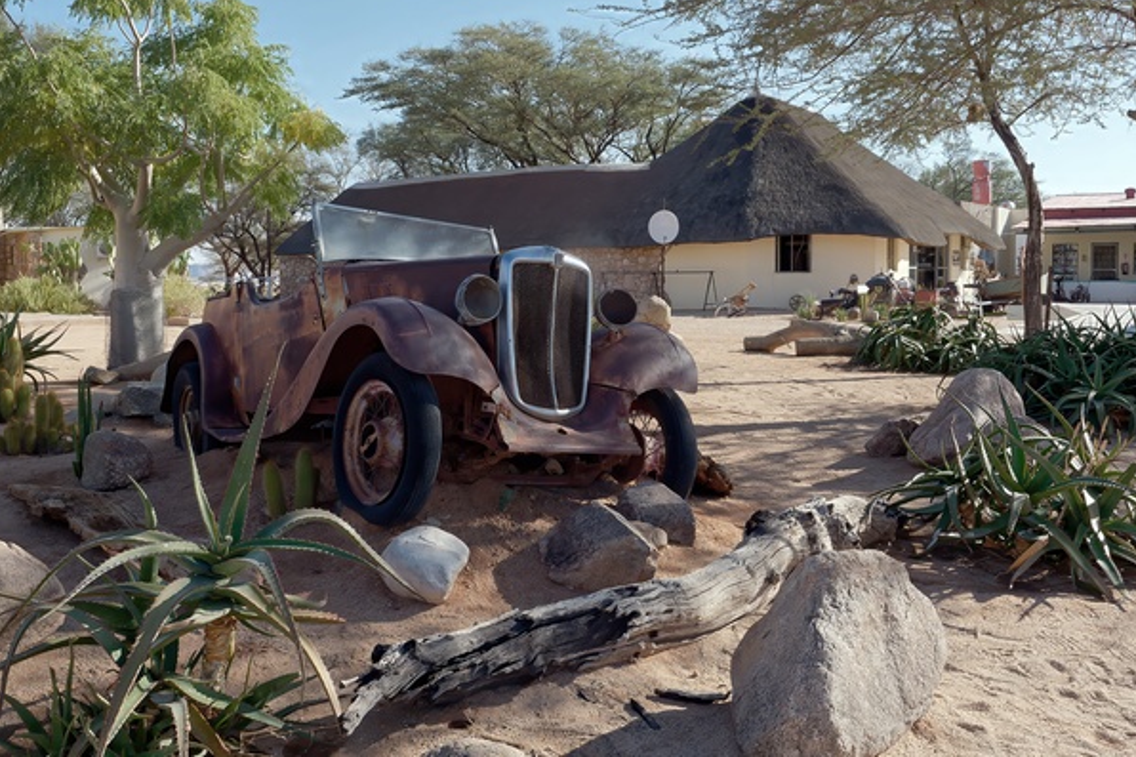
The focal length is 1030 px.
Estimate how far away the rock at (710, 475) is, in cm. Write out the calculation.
Edge pixels: (710, 456), (710, 498)
Physical size: about 23.9 cm
Apparent size = 498 - 456 = 42 px
Distance = focal length * physical size / apparent size = 1030 * 23.9 / 42 = 586.1 cm
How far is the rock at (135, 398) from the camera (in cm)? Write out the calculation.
Edge pixels: (115, 402), (161, 402)
Physical size: about 37.0 cm
Apparent size = 161 - 115 = 46 px
Distance = focal length * physical size / apparent size = 1030 * 37.0 / 46 = 828.5 cm
